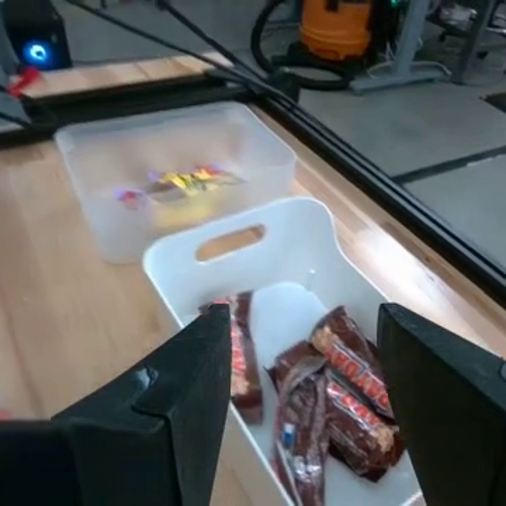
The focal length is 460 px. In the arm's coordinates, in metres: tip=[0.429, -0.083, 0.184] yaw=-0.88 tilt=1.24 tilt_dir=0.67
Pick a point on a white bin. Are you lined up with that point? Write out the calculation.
White bin: pixel (290, 253)
Where the gripper would land, going straight down: below the image
Error right in the image ≈ 0.011 m
Error up in the image ≈ 0.201 m
Image right, in the arm's axes = (cos(yaw), sin(yaw)) = (cos(-0.88), sin(-0.88)) = (0.637, -0.771)
Image up, in the arm's axes = (-sin(yaw), cos(yaw)) = (0.771, 0.637)
Move = error right × image right + error up × image up = 0.011 × (0.637, -0.771) + 0.201 × (0.771, 0.637) = (0.162, 0.120) m
New position = tip + move = (0.429, -0.083) + (0.162, 0.120) = (0.591, 0.037) m
Distance to move = √(0.162² + 0.120²) = 0.202 m
Lined up (within 0.02 m)? 0.202 ≥ 0.02, so no
